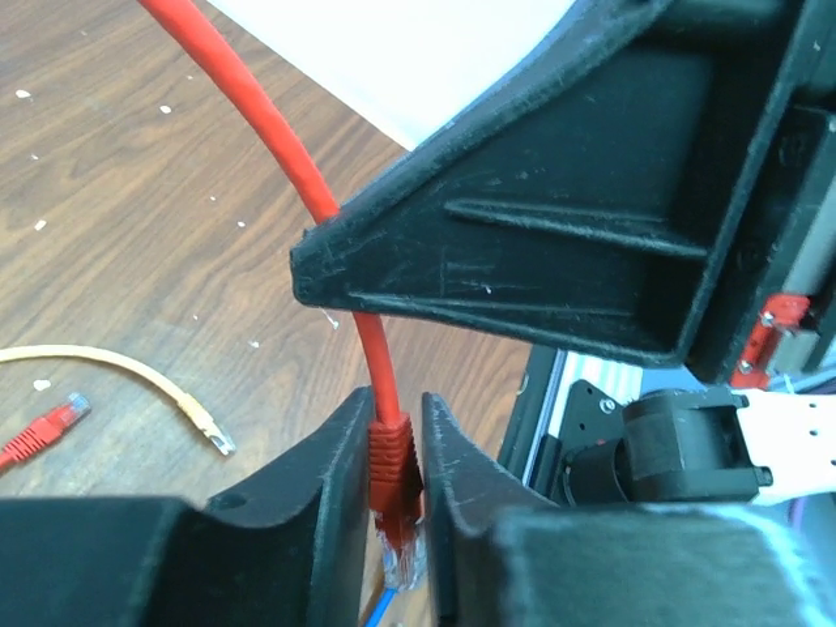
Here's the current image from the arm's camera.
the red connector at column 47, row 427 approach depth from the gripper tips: 2.2 in.
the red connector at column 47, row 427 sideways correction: Left: 7.6 in.
